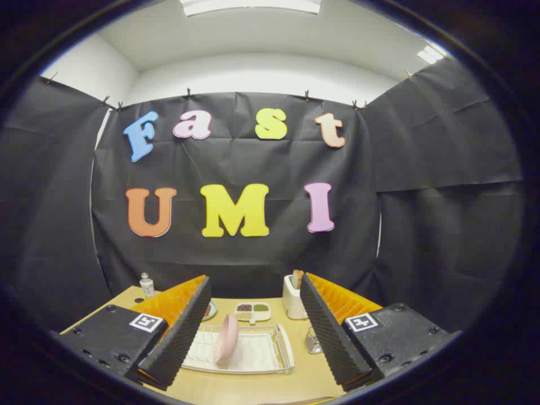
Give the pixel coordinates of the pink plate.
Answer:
[225,344]

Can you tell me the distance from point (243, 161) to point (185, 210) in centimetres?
43.4

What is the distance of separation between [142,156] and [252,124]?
69.1 centimetres

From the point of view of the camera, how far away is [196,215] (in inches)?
34.98

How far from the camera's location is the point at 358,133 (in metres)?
1.058

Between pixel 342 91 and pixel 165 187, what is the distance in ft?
4.894

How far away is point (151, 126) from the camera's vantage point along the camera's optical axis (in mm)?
853

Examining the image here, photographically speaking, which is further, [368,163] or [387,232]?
[368,163]

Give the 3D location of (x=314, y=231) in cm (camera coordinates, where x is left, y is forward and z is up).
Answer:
(-24.6, 97.6, -18.2)

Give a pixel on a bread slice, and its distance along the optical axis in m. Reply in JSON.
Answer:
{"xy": [296, 279], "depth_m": 0.704}

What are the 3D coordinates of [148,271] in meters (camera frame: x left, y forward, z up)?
(0.679, 0.782, -0.445)

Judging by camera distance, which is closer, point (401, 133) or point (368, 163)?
point (401, 133)

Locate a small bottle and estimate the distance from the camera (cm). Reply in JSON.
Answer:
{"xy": [147, 284], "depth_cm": 54.6}

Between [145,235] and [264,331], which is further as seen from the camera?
[145,235]

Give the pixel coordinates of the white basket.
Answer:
(260,352)

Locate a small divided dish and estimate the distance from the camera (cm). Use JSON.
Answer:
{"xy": [252, 311], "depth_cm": 64.8}

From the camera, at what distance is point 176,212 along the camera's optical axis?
2.845ft

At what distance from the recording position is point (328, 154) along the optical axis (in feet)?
3.414

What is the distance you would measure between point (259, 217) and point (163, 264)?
2.006 ft

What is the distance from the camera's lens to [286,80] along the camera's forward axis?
3.386ft

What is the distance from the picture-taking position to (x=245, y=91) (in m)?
0.972

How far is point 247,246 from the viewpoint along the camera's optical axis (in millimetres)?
920

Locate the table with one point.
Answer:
(252, 385)
